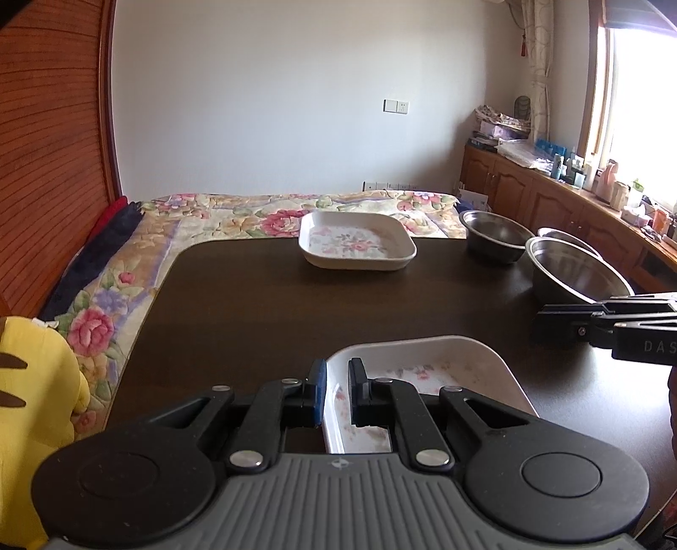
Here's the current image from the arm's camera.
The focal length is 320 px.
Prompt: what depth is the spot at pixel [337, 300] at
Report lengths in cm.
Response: The depth of the spot at pixel [337, 300] is 33 cm.

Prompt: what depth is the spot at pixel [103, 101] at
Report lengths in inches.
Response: The distance between the lens and the spot at pixel [103, 101] is 28 in.

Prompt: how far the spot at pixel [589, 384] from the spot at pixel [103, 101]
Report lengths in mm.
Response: The direct distance between the spot at pixel [589, 384] and the spot at pixel [103, 101] works out to 1411 mm.

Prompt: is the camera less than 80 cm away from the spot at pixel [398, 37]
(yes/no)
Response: No

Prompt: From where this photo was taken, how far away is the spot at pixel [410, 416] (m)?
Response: In camera coordinates, the spot at pixel [410, 416] has a depth of 0.08 m.

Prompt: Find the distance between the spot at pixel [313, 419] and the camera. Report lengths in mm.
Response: From the viewpoint of this photo, the spot at pixel [313, 419] is 95 mm away.

